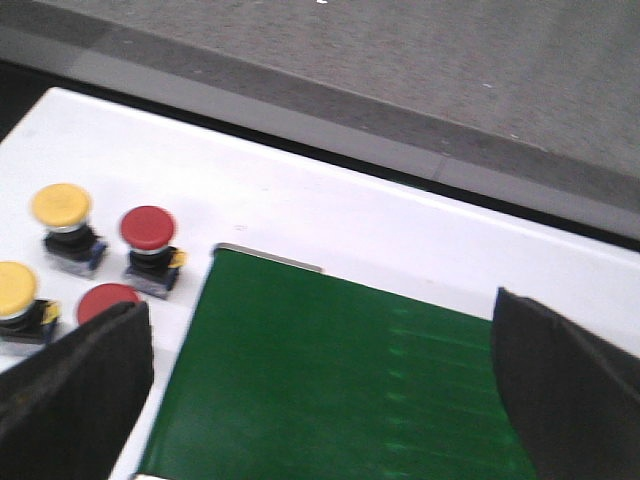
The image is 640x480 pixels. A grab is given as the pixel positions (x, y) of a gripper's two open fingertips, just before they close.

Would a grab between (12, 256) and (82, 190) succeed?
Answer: Yes

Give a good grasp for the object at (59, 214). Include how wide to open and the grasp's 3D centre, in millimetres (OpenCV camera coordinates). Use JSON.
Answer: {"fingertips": [[22, 240], [111, 219]], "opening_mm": 59, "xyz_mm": [-183, 9, 358]}

